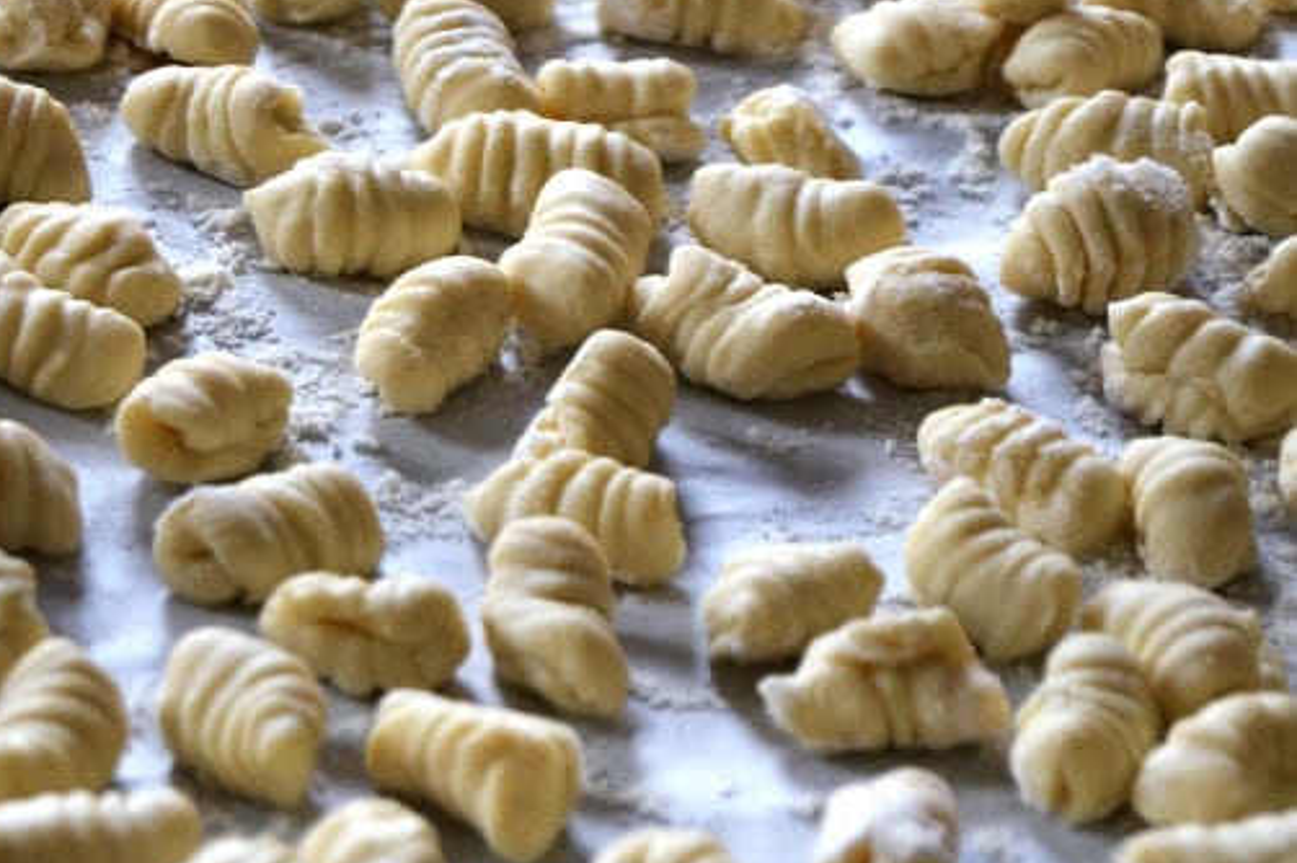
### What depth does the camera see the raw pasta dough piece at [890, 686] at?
About 622 millimeters from the camera.

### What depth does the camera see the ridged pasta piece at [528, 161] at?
About 704 millimeters from the camera.

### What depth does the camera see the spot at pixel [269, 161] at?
About 708 millimeters from the camera.

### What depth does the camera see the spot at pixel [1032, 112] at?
About 731 millimeters from the camera.

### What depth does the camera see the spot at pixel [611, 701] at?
About 628 millimeters from the camera.

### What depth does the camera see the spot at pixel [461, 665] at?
About 632 millimeters from the camera.

